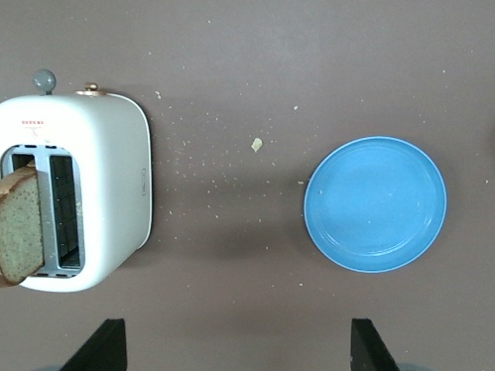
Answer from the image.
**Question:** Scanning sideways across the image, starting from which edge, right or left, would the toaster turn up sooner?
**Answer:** left

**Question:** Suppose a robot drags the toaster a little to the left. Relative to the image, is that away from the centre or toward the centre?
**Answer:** away from the centre

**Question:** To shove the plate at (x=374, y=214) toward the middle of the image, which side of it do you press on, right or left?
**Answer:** right

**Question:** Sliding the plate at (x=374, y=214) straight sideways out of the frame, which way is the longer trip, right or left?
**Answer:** left

